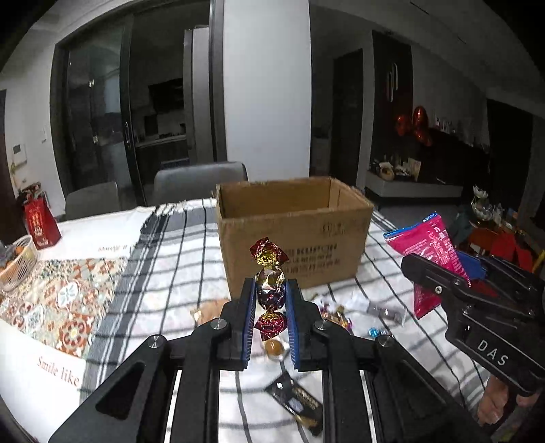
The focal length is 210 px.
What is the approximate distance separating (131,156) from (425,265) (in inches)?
69.62

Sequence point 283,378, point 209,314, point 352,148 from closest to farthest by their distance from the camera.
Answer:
point 283,378 < point 209,314 < point 352,148

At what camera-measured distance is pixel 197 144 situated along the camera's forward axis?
1480 millimetres

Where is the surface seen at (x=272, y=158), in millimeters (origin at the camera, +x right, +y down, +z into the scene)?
(17, -519, 1427)

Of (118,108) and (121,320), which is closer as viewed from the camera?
(121,320)

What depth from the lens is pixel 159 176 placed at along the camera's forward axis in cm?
70.9

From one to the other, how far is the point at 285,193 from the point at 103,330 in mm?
439

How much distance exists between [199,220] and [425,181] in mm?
2897

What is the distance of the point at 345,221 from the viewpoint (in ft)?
0.957

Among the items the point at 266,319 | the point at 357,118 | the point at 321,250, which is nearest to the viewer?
the point at 266,319

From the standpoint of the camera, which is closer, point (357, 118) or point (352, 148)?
point (357, 118)

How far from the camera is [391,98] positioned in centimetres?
183.4

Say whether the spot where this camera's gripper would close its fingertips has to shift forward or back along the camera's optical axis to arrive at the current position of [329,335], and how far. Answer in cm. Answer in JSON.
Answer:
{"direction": "back", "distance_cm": 6.0}

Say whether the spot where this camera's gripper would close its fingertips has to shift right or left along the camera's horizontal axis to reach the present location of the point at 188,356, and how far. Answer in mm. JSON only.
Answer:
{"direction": "left", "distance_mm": 28}

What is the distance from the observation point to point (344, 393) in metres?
0.045

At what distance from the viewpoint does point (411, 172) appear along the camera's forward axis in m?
2.153

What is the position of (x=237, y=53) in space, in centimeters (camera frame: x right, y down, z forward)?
(-20.8, -115.8, 98.5)

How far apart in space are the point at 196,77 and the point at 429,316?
177.6 cm

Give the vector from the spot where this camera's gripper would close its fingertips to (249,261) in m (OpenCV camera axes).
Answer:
(-0.029, 0.007, 0.163)

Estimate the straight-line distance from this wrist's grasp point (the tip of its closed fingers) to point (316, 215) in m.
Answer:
0.167

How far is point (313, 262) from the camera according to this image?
32.0 centimetres

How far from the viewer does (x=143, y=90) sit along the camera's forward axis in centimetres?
244.6

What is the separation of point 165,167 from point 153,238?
3094 millimetres

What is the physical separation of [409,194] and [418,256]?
2705 mm

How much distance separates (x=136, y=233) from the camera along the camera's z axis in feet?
1.725

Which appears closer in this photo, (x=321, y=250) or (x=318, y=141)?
(x=321, y=250)

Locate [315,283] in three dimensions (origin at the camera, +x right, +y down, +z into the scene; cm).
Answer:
(8.0, 9.1, 35.4)
